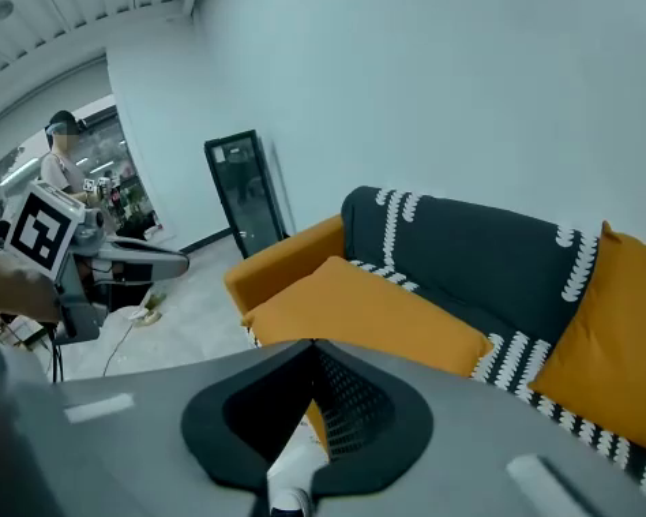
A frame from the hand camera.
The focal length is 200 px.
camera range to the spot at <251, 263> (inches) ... 28.0
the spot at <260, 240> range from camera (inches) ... 64.1
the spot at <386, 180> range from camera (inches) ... 29.7
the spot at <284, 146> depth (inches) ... 47.0
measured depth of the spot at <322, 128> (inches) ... 34.5
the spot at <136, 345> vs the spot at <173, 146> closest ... spot at <136, 345>
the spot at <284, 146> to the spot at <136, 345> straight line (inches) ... 71.7
